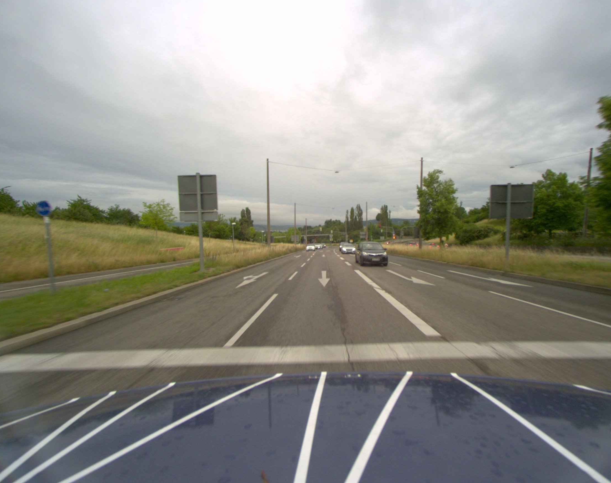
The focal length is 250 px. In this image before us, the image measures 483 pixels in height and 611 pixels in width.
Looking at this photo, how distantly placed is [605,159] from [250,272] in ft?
52.3

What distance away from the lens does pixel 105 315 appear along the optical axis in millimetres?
6158

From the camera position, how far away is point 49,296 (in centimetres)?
787

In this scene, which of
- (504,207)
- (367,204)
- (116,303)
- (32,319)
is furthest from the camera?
(367,204)

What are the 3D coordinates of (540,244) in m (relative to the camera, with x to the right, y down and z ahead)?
(33.82, 0.45, 33.62)

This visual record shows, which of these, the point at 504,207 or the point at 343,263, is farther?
the point at 343,263

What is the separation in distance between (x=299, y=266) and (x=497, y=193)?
40.4ft

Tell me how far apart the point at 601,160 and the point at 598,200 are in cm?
208

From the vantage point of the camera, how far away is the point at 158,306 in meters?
7.47

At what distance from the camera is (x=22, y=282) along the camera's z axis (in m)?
10.7

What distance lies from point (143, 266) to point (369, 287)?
592 inches

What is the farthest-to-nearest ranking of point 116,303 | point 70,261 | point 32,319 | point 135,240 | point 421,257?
point 135,240, point 421,257, point 70,261, point 116,303, point 32,319

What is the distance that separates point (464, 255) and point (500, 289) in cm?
877

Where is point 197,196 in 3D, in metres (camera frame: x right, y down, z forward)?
(-5.26, -2.23, 13.07)

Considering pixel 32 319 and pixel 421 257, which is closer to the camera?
pixel 32 319

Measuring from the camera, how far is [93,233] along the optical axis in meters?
24.1

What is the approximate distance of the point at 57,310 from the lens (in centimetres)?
659

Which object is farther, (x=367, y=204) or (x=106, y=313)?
(x=367, y=204)

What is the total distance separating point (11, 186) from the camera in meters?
54.5

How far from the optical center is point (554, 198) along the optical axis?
31.0 meters

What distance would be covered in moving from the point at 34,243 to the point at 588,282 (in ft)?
89.9

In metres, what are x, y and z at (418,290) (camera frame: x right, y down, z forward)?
(3.95, 1.69, 8.47)

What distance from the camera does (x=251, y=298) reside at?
782cm
